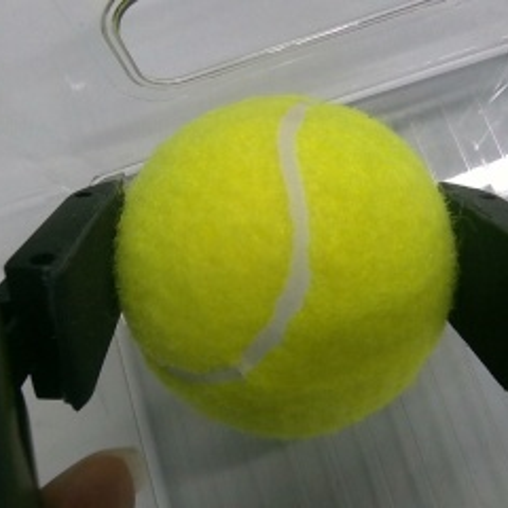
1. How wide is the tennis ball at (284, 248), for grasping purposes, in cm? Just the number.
6.8
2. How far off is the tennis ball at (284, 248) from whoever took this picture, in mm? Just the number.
77
